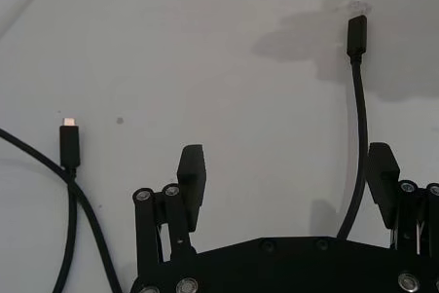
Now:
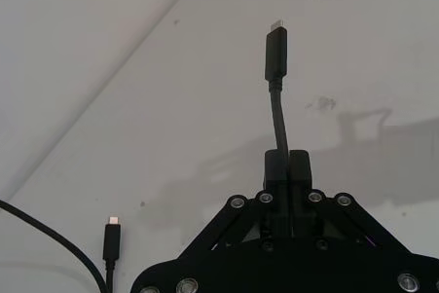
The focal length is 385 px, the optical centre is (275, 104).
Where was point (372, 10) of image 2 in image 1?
out of view
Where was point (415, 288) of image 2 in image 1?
on the gripper
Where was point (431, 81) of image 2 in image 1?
out of view
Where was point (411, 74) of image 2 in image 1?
out of view
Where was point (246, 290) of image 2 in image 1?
on the gripper
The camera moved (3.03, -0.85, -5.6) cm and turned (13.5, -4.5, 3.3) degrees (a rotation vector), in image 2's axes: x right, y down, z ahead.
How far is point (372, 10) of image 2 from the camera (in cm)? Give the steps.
Match in image 1: out of view, so can't triangulate
Depth by eye ≈ 42.7 cm
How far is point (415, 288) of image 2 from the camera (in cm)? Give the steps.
Match in image 1: it moves with the camera, so can't triangulate
Depth by eye ≈ 10.2 cm
